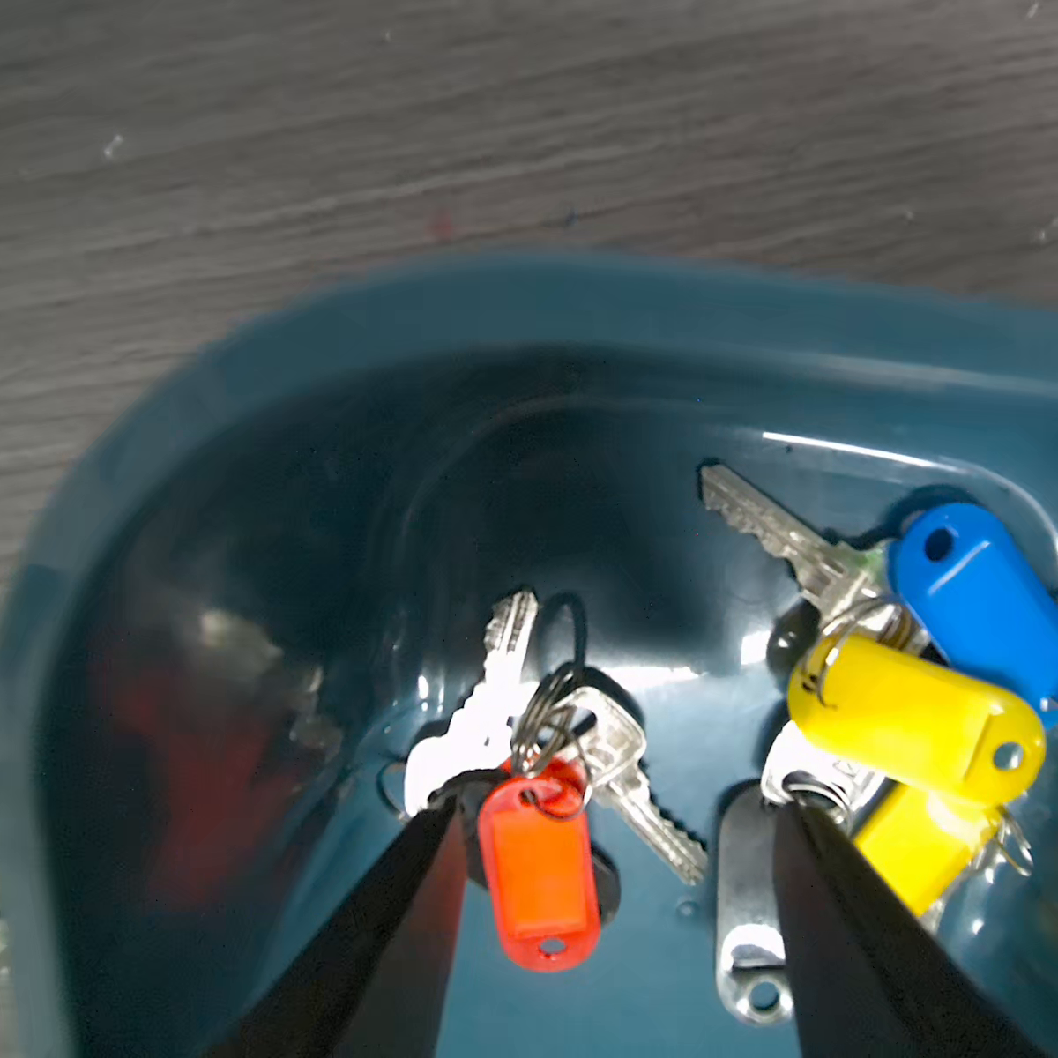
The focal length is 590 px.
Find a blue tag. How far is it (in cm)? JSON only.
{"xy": [994, 622], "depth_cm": 10.5}
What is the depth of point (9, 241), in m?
0.098
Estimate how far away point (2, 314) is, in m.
0.101
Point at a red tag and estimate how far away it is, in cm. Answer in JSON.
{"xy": [536, 850], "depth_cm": 11.6}
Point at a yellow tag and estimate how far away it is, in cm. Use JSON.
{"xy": [889, 711], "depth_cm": 10.4}
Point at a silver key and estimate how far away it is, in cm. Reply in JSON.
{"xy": [613, 747], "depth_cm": 12.0}
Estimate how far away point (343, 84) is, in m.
0.093
